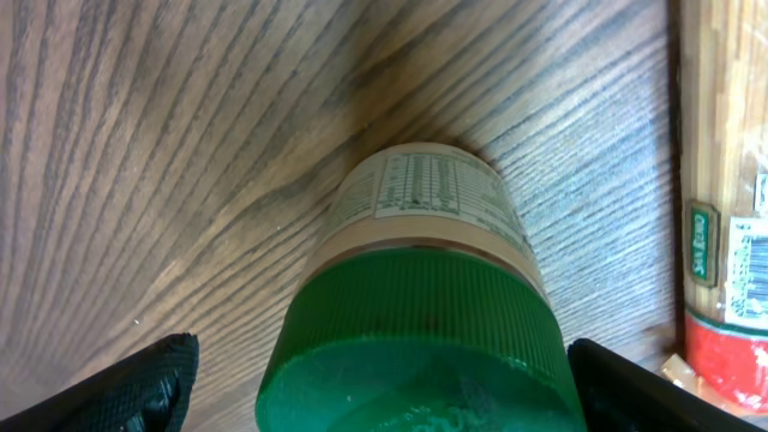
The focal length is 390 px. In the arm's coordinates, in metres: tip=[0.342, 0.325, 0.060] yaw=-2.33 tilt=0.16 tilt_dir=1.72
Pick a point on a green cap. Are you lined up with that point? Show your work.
Green cap: pixel (420, 348)
Where the gripper would land: (398, 216)
Error right in the image ≈ 0.008 m
Error up in the image ≈ 0.026 m, ignoring height (the point only appears below the landing spot because of the viewpoint)
Image right, in the arm's axes = (cos(yaw), sin(yaw)) = (cos(-2.33), sin(-2.33)) = (-0.688, -0.725)
Image up, in the arm's axes = (-sin(yaw), cos(yaw)) = (0.725, -0.688)
Move = error right × image right + error up × image up = 0.008 × (-0.688, -0.725) + 0.026 × (0.725, -0.688) = (0.013, -0.024) m
Target = tip + move = (0.342, 0.325) + (0.013, -0.024) = (0.355, 0.301) m
Distance to move = √(0.013² + (-0.024)²) = 0.027 m
Lined up (within 0.02 m)? 0.027 ≥ 0.02, so no
